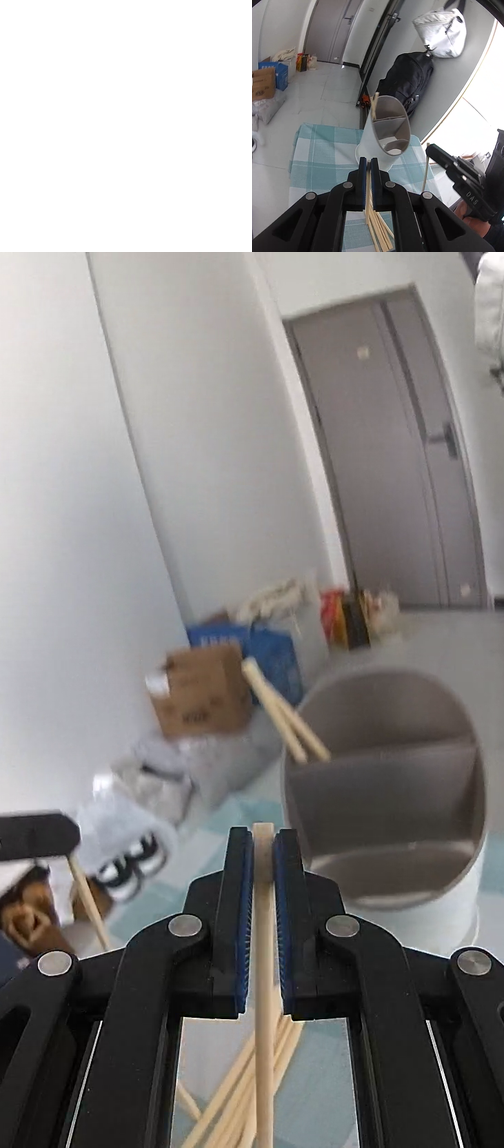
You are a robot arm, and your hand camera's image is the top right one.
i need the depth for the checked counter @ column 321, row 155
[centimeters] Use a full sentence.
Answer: The depth of the checked counter @ column 321, row 155 is 28.3 centimeters.
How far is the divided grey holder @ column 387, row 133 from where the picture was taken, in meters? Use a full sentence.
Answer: The camera sees the divided grey holder @ column 387, row 133 at a depth of 0.303 meters.
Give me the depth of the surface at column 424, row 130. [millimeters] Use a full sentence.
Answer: The surface at column 424, row 130 has a depth from the camera of 562 millimeters.
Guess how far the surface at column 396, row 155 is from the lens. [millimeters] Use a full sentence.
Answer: The distance between the lens and the surface at column 396, row 155 is 250 millimeters.
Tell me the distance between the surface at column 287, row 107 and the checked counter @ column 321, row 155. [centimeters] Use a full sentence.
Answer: From the surface at column 287, row 107 to the checked counter @ column 321, row 155 it is 91.2 centimeters.
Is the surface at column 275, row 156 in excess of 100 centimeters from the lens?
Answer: no
